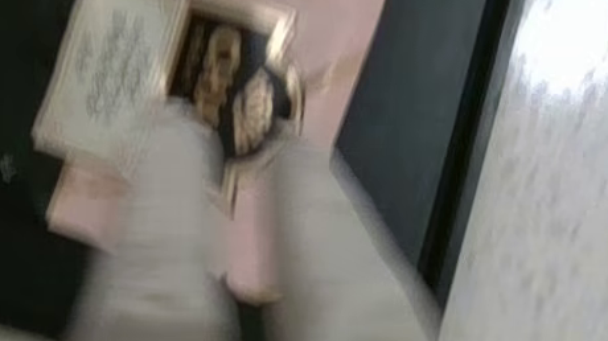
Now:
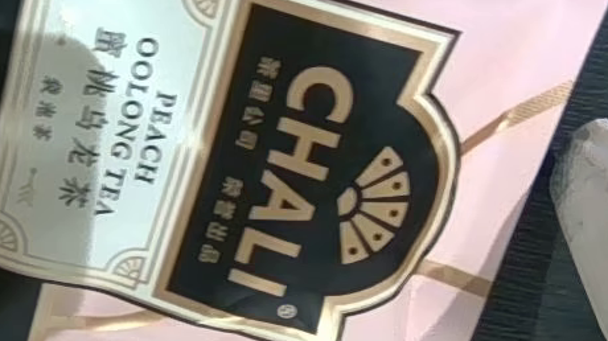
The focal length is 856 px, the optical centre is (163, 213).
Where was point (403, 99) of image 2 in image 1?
[272, 60]
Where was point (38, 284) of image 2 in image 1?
[70, 161]
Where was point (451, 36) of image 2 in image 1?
[297, 28]
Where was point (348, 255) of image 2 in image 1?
[242, 148]
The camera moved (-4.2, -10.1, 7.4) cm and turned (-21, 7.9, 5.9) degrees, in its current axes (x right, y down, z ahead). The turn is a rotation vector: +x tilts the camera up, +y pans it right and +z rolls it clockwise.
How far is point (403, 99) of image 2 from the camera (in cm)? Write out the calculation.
Same point in image 1: (272, 60)
Lens distortion: small
With the camera's turn undone = (272, 60) rotated by (21, -7.9, -5.9) degrees = (123, -307)
Disparity in y = -307 − 99 = -406 px
Pixels from centre = -307 − 213 = -520 px
Depth = (focal length × move down − pixels from centre × move ahead) ÷ disparity = (856 × (-10.1) − (-520) × 7.4) ÷ (-406) = (-8645.6 − (-3848)) ÷ (-406) = -4797.6 ÷ (-406) = 11.8 cm
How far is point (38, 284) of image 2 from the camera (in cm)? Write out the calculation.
Same point in image 1: (70, 161)
Lens distortion: small
With the camera's turn undone = (70, 161) rotated by (21, -7.9, -5.9) degrees = (-91, -165)
Disparity in y = -165 − 284 = -449 px
Pixels from centre = -165 − 213 = -378 px
Depth = (focal length × move down − pixels from centre × move ahead) ÷ disparity = (856 × (-10.1) − (-378) × 7.4) ÷ (-449) = (-8645.6 − (-2797.2)) ÷ (-449) = -5848.4 ÷ (-449) = 13.0 cm
